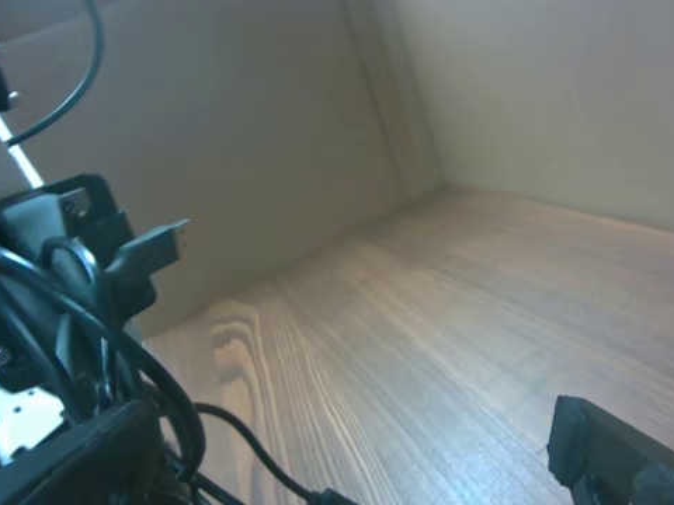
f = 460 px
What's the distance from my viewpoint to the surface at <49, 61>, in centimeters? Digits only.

83.6

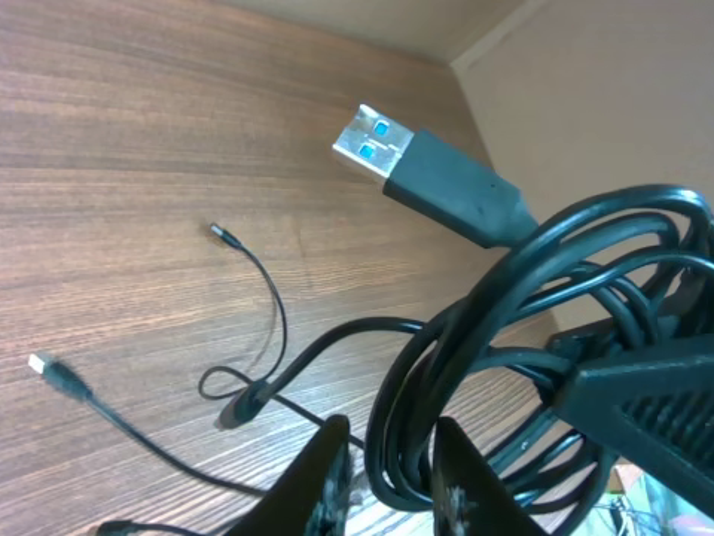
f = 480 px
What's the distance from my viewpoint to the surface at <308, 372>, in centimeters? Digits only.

50.4

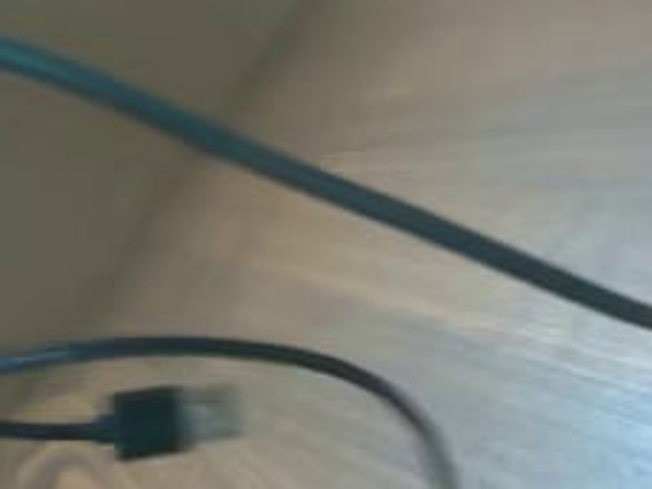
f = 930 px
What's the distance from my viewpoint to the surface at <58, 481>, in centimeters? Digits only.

82.3

